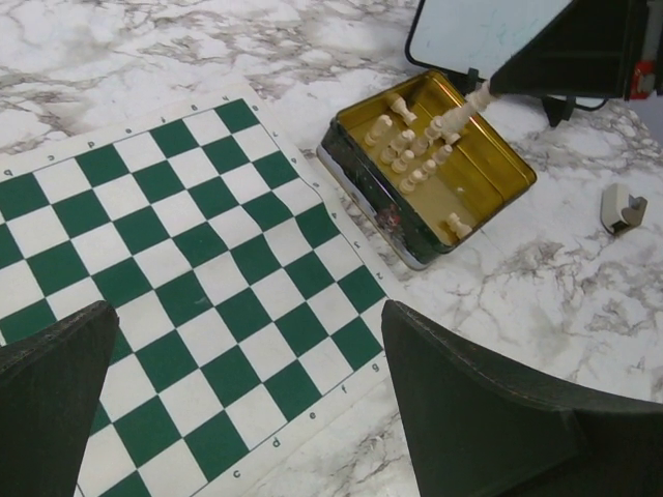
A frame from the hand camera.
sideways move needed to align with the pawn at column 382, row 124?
Right 12.9 cm.
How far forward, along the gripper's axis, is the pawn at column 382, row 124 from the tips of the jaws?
32.4 cm.
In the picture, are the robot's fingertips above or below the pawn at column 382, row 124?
Below.
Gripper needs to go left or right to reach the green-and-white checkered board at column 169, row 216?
Left.
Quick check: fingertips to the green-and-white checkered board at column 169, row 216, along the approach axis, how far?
20.3 cm.
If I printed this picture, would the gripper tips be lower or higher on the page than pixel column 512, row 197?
Lower.
